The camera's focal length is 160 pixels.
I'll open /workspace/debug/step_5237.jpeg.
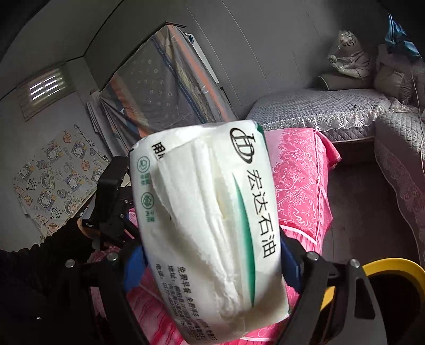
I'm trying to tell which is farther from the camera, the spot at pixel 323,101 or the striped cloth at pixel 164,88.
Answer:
The striped cloth at pixel 164,88
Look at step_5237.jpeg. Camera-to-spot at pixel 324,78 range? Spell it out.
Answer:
One hundred four centimetres
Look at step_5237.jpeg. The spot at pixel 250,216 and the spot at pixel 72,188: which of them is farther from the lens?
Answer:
The spot at pixel 72,188
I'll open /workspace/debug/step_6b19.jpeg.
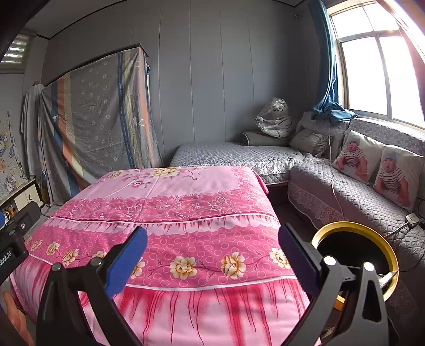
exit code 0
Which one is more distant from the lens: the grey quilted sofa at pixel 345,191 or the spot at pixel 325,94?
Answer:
The spot at pixel 325,94
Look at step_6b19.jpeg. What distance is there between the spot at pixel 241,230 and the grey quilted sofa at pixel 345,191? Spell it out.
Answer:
Seventy-six centimetres
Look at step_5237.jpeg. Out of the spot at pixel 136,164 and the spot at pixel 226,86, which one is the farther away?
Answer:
The spot at pixel 226,86
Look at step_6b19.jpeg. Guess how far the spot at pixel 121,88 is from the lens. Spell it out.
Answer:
One hundred twenty centimetres
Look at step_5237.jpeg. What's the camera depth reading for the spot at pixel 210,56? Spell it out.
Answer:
One hundred forty-nine centimetres
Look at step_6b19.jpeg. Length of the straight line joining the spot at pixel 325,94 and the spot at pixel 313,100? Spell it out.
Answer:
Seventy-one centimetres
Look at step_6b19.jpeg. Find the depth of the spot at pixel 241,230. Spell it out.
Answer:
Thirty-two centimetres
